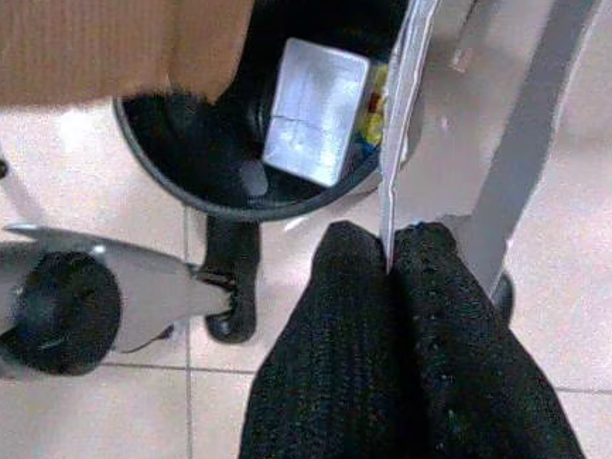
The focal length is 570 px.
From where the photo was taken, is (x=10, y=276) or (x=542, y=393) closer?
(x=542, y=393)

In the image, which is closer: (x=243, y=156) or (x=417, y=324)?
(x=417, y=324)

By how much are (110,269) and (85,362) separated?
0.07 meters

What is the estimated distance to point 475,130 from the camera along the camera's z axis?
0.63 meters

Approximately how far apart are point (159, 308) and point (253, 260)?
0.668ft

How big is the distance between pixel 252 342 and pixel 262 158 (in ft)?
0.74

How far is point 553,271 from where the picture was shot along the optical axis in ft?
2.03

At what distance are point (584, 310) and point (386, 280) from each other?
0.61 meters

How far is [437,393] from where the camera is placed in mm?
61

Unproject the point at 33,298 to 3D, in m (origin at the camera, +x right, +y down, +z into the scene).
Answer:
(-0.167, 0.043, 0.367)

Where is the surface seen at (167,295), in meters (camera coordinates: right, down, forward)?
(-0.121, 0.059, 0.517)

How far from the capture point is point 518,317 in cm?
63.4

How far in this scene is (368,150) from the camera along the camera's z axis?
627 mm

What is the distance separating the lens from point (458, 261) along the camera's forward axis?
81 millimetres

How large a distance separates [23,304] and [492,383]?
36.3 cm

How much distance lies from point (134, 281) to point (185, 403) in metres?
0.34

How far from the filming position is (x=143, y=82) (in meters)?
0.30

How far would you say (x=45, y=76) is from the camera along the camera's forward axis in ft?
0.85

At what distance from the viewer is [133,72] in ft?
0.97

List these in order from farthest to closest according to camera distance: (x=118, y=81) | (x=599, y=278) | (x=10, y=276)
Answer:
(x=599, y=278) → (x=10, y=276) → (x=118, y=81)

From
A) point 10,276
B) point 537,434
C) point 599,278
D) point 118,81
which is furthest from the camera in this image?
point 599,278

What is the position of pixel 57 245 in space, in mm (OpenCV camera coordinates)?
(-171, 11, 408)

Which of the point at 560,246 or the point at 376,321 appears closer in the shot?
the point at 376,321
